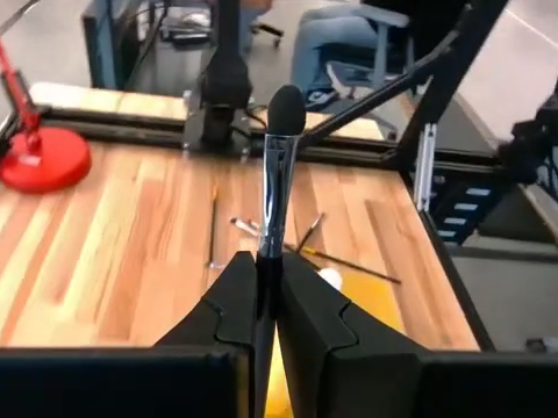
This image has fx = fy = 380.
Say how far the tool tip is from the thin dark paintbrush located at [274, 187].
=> approximately 29mm
